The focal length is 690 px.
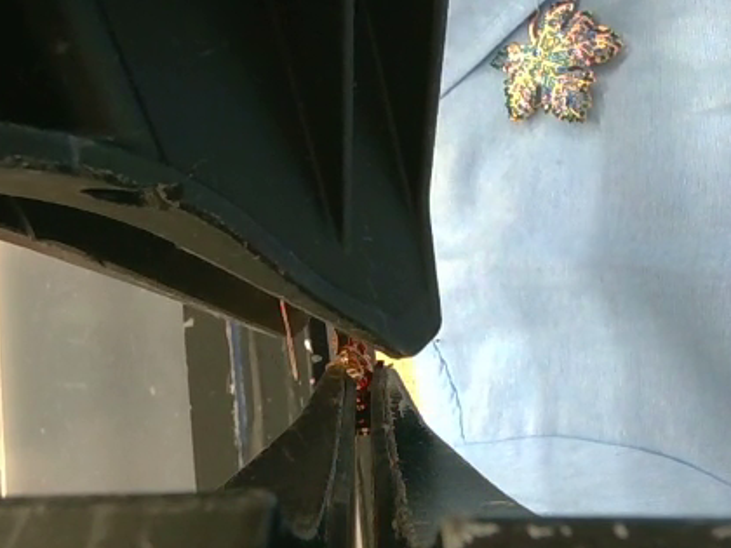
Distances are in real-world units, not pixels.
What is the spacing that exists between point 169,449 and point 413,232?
0.333 meters

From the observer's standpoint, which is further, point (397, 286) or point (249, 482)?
point (397, 286)

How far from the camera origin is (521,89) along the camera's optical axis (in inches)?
9.02

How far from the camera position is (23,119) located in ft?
0.219

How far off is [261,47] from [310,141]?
15 mm

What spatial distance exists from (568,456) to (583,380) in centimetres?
2.6

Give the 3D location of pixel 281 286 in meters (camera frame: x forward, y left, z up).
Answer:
(0.104, 0.013, -0.002)

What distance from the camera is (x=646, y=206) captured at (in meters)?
0.200

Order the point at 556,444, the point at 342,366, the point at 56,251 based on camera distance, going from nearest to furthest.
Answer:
the point at 56,251
the point at 342,366
the point at 556,444

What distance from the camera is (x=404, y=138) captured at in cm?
12.0

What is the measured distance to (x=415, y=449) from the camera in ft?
0.315

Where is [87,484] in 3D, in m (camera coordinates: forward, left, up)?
(0.504, 0.207, -0.157)

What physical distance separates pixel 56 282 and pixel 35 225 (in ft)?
1.637

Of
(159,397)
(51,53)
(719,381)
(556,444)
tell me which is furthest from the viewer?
(159,397)

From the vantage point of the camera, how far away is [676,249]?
0.193m

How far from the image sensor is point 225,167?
90 mm

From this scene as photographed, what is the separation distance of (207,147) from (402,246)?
47mm

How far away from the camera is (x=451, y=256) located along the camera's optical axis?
9.94 inches

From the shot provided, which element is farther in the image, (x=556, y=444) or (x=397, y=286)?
(x=556, y=444)

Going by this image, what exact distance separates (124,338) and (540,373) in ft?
1.060

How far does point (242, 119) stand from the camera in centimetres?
9.3

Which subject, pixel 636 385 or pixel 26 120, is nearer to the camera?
pixel 26 120

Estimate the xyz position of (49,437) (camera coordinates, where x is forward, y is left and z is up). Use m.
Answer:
(0.568, 0.265, -0.137)
